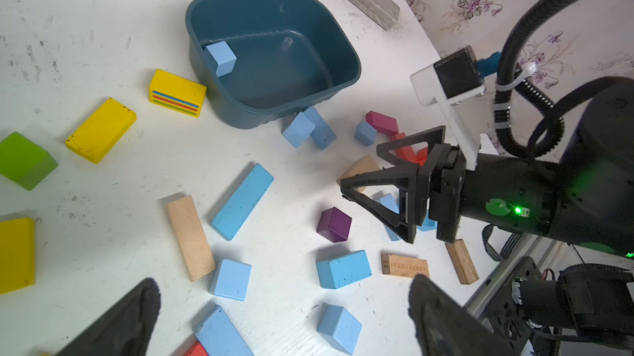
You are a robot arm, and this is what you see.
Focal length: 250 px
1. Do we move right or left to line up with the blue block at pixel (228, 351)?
Left.
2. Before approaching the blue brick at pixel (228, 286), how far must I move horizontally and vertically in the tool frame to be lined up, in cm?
Left by 5.3 centimetres; down by 12.8 centimetres.
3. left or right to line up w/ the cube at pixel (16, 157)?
Left.
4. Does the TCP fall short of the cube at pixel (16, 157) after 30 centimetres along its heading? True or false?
False.
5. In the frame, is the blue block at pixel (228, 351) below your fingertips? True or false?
True.
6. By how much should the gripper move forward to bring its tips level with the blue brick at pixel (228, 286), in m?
0.093 metres.
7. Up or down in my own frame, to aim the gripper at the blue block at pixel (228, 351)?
Down.
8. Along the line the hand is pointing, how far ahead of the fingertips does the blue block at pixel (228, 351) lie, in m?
0.063 metres.
